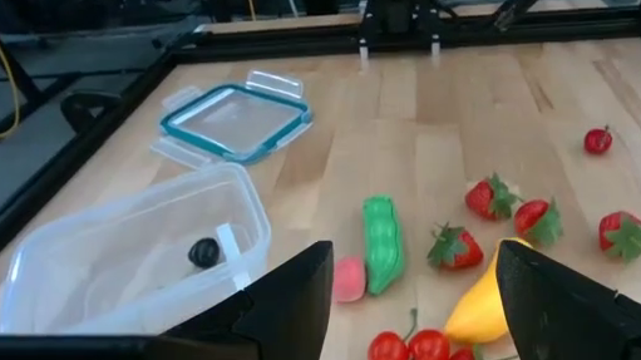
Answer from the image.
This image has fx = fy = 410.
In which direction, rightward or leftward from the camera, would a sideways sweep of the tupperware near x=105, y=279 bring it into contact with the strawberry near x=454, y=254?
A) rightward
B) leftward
A

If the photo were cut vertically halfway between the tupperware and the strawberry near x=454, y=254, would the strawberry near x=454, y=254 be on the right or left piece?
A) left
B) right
B

